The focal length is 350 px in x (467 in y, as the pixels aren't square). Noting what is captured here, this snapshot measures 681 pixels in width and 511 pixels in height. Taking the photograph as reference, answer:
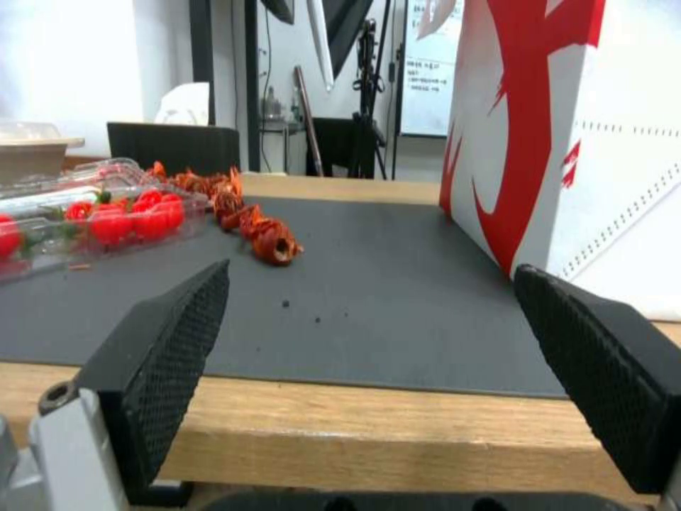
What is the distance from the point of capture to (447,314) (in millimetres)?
237

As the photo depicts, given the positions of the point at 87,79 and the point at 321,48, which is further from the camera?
the point at 321,48

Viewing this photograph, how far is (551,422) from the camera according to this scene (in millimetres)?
154

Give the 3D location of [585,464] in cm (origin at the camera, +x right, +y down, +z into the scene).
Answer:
(10.1, 6.5, 14.3)

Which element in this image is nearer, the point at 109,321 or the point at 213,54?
the point at 109,321

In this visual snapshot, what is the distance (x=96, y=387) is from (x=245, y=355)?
0.407 ft

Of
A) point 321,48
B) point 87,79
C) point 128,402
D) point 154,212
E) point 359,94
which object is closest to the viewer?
point 128,402

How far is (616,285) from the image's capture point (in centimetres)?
23.4

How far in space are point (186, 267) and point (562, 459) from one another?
0.895 ft

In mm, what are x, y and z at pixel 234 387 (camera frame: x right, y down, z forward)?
(-54, 49, 172)

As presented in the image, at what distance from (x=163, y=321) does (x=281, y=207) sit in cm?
41.3

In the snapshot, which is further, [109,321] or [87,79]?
[87,79]

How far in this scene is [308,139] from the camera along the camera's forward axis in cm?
263.2

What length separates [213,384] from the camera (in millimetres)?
173

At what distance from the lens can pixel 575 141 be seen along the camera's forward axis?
21.6 cm

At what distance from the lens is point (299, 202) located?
526 mm

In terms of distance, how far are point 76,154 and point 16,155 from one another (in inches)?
15.91

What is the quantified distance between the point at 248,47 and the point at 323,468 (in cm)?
133.2

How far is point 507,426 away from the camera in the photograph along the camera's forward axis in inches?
5.98

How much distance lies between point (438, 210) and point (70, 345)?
1.437 feet

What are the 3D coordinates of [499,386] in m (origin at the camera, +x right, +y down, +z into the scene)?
(0.080, 0.049, 0.174)

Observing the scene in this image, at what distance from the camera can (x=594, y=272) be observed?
23.3 cm

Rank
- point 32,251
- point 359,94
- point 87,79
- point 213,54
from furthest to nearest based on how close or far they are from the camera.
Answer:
point 359,94 > point 213,54 > point 87,79 > point 32,251
